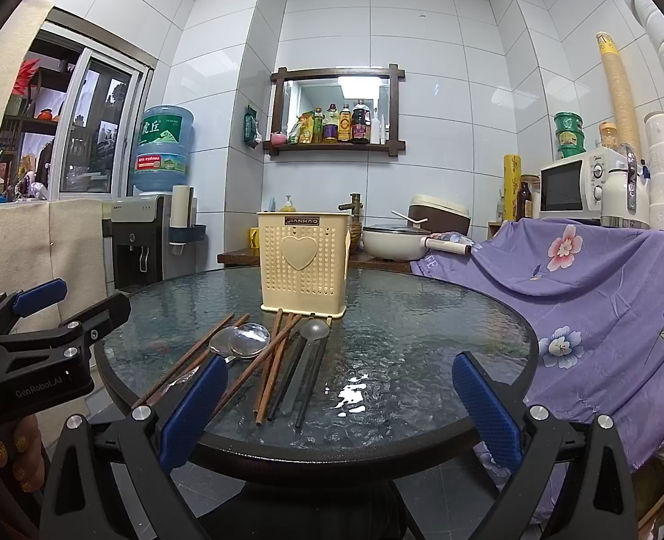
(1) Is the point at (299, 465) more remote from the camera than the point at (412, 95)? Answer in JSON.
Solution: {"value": false}
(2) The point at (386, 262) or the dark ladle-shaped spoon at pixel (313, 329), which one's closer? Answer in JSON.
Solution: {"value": "dark ladle-shaped spoon at pixel (313, 329)"}
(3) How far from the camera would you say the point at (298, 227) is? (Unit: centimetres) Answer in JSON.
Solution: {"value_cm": 40.3}
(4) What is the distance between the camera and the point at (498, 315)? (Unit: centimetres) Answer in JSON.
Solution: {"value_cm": 44.0}
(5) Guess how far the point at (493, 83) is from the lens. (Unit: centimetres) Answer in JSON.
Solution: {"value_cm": 120.0}
